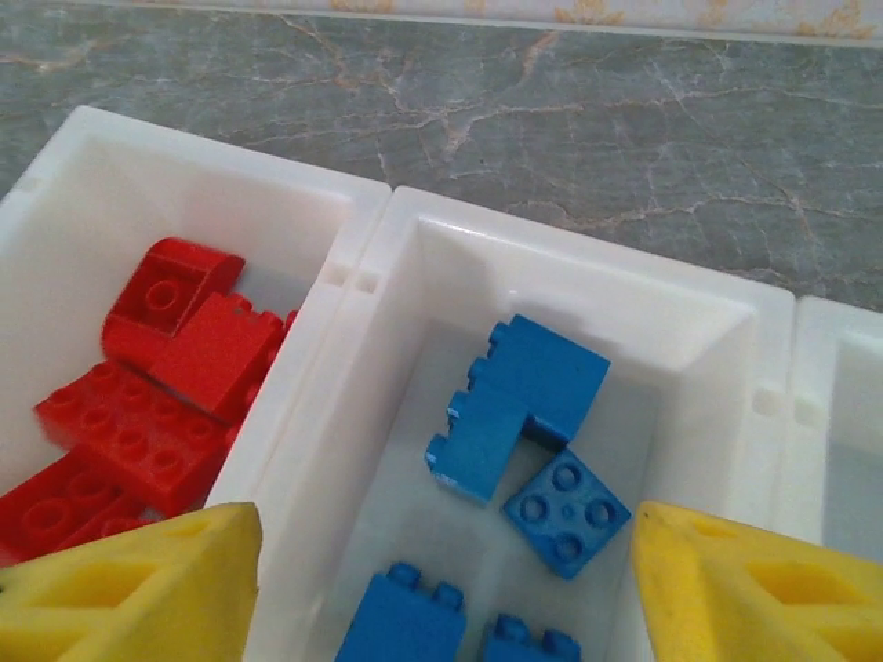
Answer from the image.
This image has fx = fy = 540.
The gripper lines up with the blue lego near (403, 624) by moving to the left.
Since the blue lego near (403, 624) won't move, the small blue brick near (566, 510) must go to the left in the image to meet it.
the on-screen vertical direction for getting the small blue brick near (566, 510) to the blue lego near (403, 624) is down
